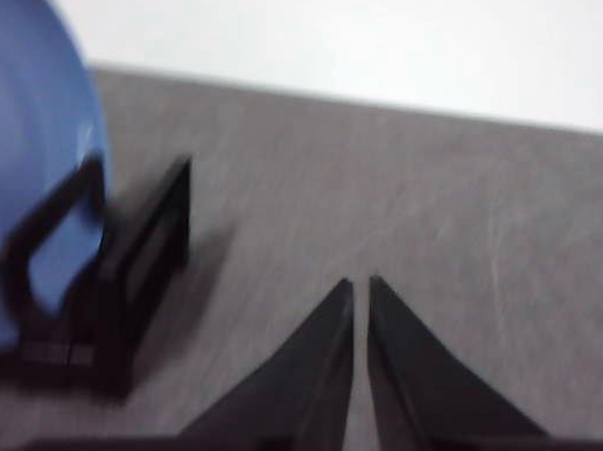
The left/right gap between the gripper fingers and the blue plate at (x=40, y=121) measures 7.5 inches to the left.
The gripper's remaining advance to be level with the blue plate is 7.8 inches.
